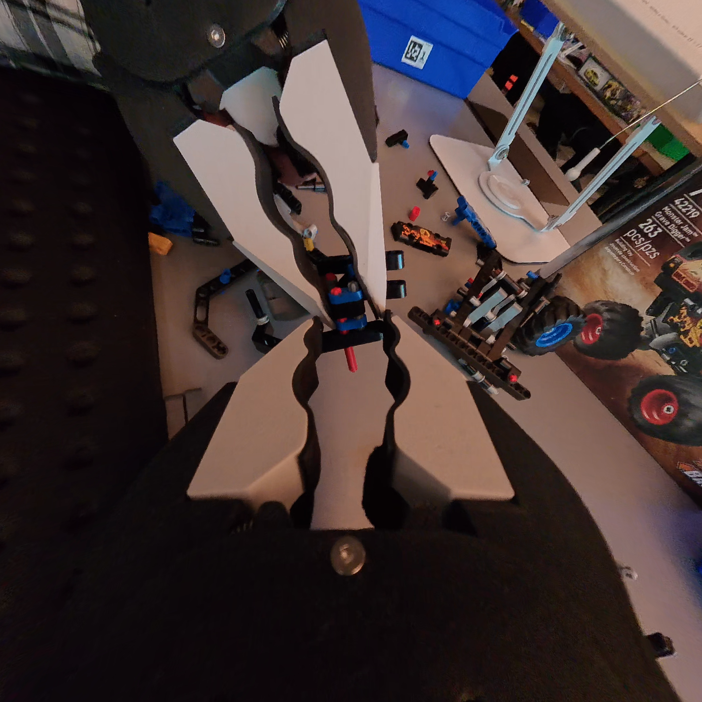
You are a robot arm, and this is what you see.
> Distance, the point at column 41, row 56 to the short black beam @ column 351, row 336? A rough figure will do.
around 0.26 meters
> In this picture, how far from the camera is the red axle @ column 350, row 358? A rough figure will do.
around 0.15 meters
> is the point at column 626, row 392 behind the point at column 366, row 355 depth-wise
yes
> Estimate depth: the half-built chassis @ column 482, row 334. A rough figure will do.
around 0.23 meters
> distance from the half-built chassis @ column 482, row 334 to the red axle @ column 350, row 358? A rough figure will do.
around 0.14 meters
> The point at column 289, row 497: more than 0.03 meters from the lens or not?
yes
> Now determine: the point at column 268, row 346 or the short black beam @ column 351, row 336, which is farther from the camera?
the point at column 268, row 346
> Measure the straight-line distance from the point at column 444, row 283 to the point at column 366, row 355. A rough figure will do.
around 0.13 meters
